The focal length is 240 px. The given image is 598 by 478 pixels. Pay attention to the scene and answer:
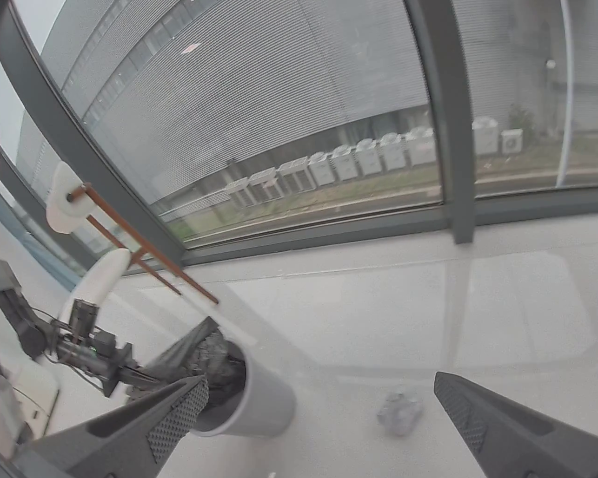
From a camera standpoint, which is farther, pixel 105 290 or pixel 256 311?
pixel 256 311

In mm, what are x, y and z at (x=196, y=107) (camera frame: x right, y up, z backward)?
(-366, 468, -774)

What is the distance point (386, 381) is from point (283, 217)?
763mm

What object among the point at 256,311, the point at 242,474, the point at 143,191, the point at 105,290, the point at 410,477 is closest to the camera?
the point at 410,477

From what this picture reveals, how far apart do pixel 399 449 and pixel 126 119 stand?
1.428 m

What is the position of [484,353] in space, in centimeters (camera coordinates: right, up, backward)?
(43.5, -26.2, -43.1)

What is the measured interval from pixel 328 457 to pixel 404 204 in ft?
2.748

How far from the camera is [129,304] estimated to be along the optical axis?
1.427 meters

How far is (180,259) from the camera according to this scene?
134.9 cm

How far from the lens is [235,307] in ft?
3.084

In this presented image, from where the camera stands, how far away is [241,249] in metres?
1.152

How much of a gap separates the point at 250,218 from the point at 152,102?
63.2 centimetres

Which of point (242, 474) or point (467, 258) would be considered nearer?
point (242, 474)

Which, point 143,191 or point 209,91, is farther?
point 143,191

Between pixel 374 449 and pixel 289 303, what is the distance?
530mm

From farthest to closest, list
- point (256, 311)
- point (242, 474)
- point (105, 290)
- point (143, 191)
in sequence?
point (143, 191) → point (256, 311) → point (105, 290) → point (242, 474)

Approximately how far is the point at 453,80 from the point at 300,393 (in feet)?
2.768

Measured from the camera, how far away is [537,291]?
0.450 m

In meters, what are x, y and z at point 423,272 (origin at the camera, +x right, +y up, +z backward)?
(0.381, -0.099, -0.675)

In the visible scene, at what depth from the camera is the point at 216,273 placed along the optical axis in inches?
46.41

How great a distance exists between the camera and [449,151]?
0.521 metres

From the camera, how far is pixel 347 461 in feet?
1.319

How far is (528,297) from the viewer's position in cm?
45.5
